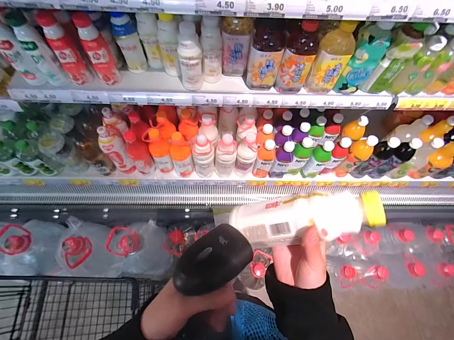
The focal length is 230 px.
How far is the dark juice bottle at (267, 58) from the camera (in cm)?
67.8
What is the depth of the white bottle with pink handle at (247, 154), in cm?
101.5
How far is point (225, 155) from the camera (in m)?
0.98
